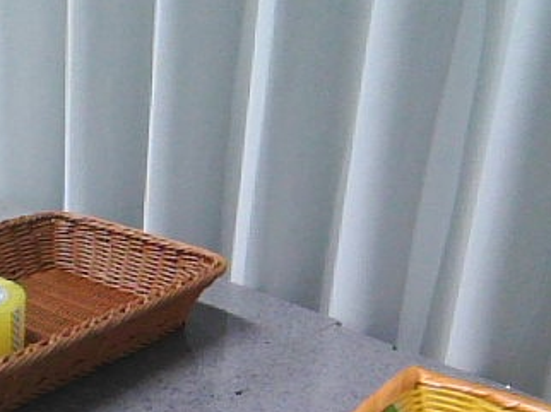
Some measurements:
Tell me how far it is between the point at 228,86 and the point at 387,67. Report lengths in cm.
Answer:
approx. 20.3 cm
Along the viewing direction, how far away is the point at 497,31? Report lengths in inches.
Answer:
approx. 28.9 in
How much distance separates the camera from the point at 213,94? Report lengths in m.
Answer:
approx. 0.904 m
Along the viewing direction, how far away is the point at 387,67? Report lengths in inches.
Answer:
approx. 30.2 in
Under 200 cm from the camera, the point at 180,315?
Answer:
yep
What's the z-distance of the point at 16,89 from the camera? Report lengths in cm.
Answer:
approx. 107.1 cm
